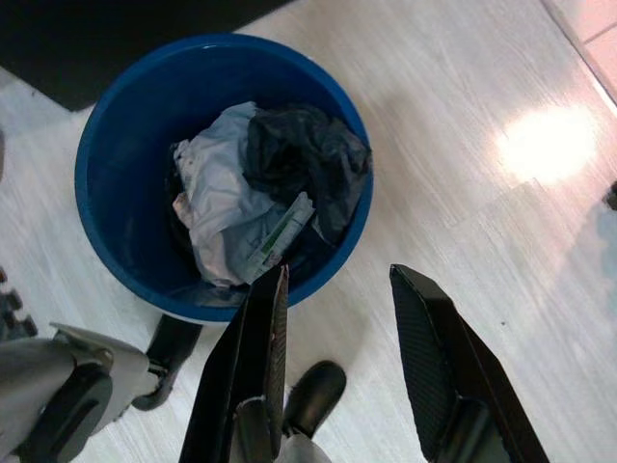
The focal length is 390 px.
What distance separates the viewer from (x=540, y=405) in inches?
24.80

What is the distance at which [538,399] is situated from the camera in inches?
24.83

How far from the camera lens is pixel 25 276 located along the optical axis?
0.64m

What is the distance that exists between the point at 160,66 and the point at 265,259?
0.26 m

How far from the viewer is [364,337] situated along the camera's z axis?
2.083 ft

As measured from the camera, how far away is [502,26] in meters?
0.70

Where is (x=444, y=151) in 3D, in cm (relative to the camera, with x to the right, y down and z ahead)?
(23.0, -12.6, 67.1)

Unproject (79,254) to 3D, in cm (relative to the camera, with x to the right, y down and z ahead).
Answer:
(-38.5, 4.7, 64.9)

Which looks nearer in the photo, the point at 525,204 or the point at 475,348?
the point at 475,348

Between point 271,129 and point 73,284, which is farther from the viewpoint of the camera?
point 73,284

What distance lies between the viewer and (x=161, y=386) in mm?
552

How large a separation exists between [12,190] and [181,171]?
37.1 cm

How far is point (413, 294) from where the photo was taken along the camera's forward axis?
92 mm

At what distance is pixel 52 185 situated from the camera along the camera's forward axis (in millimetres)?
663

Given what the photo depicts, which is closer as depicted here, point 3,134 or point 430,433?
point 430,433

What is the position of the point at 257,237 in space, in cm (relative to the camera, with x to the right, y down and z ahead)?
(-7.0, 1.6, 52.5)

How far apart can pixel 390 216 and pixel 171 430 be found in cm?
49.6

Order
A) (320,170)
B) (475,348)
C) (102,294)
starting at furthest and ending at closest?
(102,294), (320,170), (475,348)

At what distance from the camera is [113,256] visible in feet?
1.25

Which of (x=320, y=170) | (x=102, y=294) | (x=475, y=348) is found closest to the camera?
(x=475, y=348)

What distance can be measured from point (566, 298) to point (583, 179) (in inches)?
8.02

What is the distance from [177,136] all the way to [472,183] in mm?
477

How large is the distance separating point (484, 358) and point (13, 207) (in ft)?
2.60
